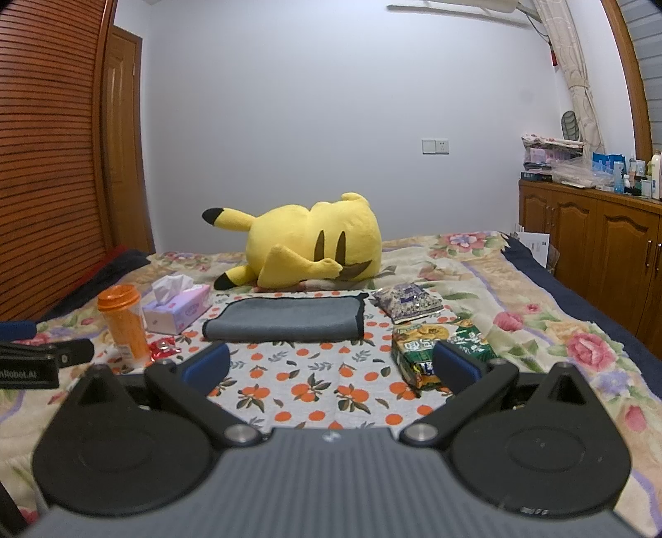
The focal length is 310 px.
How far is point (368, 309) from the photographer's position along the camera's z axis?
657 millimetres

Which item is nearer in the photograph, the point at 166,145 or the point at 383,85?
the point at 383,85

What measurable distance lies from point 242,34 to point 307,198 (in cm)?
129.7

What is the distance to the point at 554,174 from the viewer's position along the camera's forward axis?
1357 mm

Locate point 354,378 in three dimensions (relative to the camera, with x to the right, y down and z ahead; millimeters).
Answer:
(33, 155, 431)

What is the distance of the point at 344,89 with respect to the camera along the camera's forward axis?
1680 mm

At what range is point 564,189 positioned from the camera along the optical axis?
1.24 m

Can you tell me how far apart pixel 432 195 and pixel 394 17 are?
1.28 meters

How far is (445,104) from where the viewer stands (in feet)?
5.42

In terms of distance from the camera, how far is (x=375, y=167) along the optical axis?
1.83m

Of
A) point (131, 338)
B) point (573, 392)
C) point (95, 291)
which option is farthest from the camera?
point (95, 291)

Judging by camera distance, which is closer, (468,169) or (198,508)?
(198,508)

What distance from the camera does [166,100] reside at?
172.9 centimetres

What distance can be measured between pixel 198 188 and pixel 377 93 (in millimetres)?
1352

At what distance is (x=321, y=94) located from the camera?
5.569ft

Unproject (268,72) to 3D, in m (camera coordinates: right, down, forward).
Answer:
(-0.416, -1.306, 1.661)

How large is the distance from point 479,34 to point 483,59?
21.0 cm

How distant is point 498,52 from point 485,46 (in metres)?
0.10

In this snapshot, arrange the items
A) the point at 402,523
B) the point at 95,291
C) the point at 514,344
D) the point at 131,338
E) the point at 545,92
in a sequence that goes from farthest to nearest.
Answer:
the point at 545,92 > the point at 95,291 > the point at 514,344 > the point at 131,338 > the point at 402,523

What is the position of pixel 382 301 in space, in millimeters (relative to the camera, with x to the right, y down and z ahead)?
(107, 60, 648)

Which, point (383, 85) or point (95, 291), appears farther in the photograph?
point (383, 85)

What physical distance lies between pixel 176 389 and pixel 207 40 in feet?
7.93

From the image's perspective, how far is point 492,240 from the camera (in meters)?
1.07
